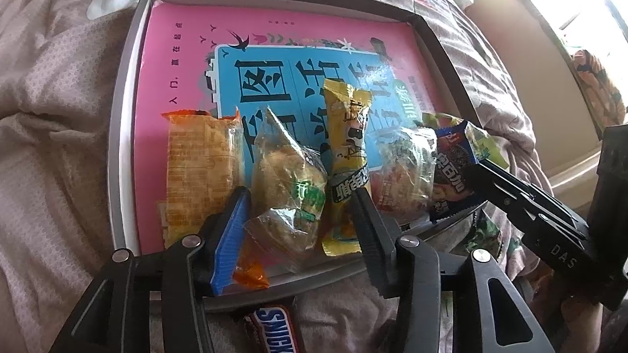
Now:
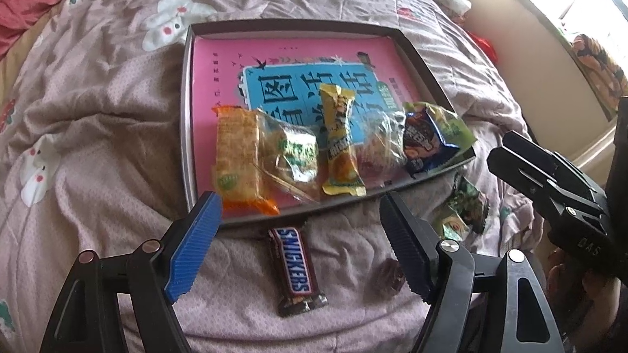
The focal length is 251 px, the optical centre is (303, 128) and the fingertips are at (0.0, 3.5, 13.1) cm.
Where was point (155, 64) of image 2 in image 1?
[96, 39]
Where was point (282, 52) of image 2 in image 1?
[272, 28]
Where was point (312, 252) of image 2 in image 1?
[303, 324]
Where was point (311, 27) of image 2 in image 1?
out of view
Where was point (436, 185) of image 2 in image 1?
[457, 225]
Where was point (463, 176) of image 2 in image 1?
[482, 209]
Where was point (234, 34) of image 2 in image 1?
out of view
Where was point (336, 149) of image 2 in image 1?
[346, 189]
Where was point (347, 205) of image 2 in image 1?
[355, 267]
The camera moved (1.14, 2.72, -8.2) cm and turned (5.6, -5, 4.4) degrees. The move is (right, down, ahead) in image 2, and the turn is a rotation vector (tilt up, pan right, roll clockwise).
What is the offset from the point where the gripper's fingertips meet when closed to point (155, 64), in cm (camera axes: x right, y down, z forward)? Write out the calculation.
Same point in image 1: (96, 39)
Lens distortion: too large to triangulate
Depth by eye ≈ 23.0 cm
Right of the camera ≈ -15.8 cm
Down from the camera ≈ -6.8 cm
Offset = (right, down, depth) − fingertips = (-15.8, -6.8, 23.0) − (0.0, 3.5, 13.1) = (-15.8, -10.3, 9.9) cm
If I closed now, would that point be between the fingertips? no
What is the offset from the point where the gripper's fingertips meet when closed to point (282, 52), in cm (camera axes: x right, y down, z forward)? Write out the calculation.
Same point in image 1: (272, 28)
Lens distortion: small
Without the rotation = (272, 28) rotated by (-5.6, 5, -4.4) degrees = (288, 58)
Shift in x = 288 − 282 = 6 px, too small to triangulate
Depth by eye ≈ 29.9 cm
Right of the camera ≈ -2.5 cm
Down from the camera ≈ -9.3 cm
Offset = (right, down, depth) − fingertips = (-2.5, -9.3, 29.9) − (0.0, 3.5, 13.1) = (-2.5, -12.8, 16.8) cm
If I closed now, would that point be between the fingertips? no
